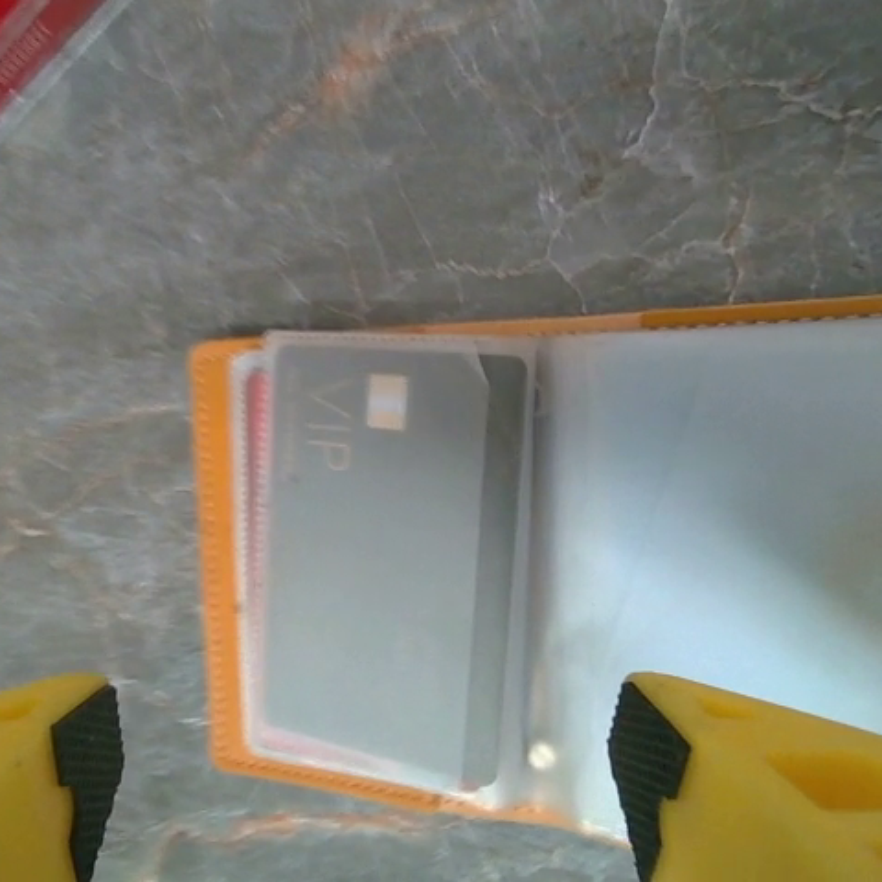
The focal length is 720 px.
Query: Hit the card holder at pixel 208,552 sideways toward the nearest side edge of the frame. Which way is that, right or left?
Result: Left
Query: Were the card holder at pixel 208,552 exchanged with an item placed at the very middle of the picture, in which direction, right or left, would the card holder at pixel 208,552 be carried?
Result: Right
